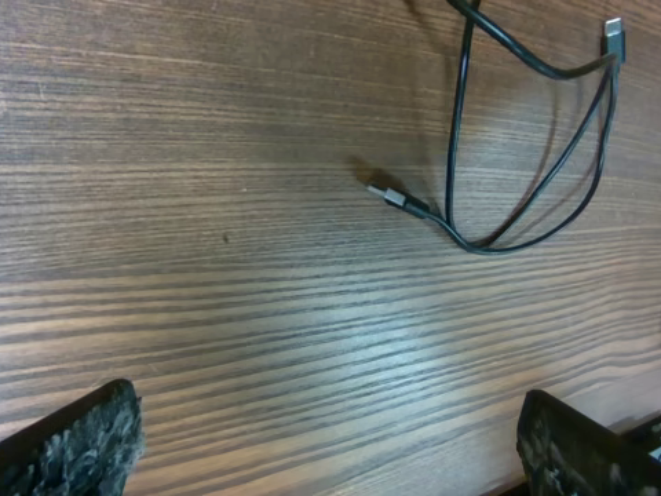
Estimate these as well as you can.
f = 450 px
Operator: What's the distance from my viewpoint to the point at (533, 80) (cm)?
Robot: approximately 22.2 cm
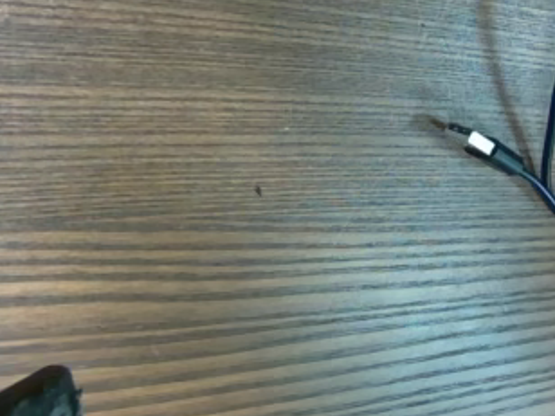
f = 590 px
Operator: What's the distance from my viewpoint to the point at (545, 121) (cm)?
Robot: approximately 20.6 cm
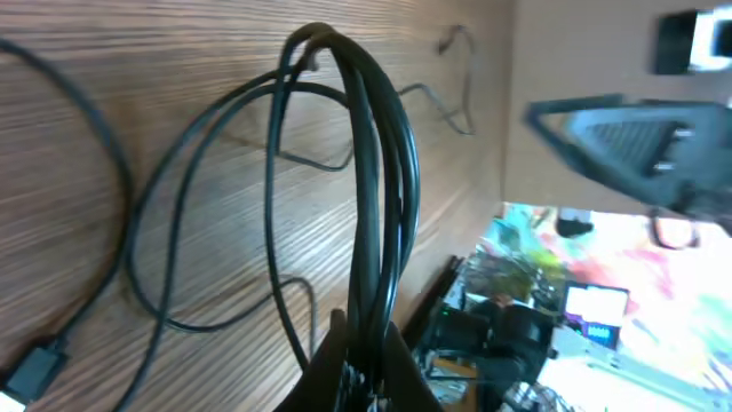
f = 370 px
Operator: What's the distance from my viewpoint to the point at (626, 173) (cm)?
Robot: approximately 24.5 cm
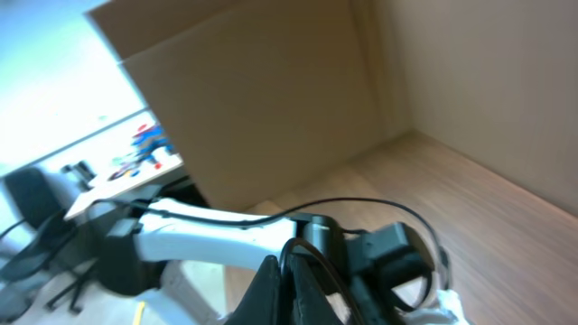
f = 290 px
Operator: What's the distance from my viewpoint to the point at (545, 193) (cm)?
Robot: approximately 65.8 cm
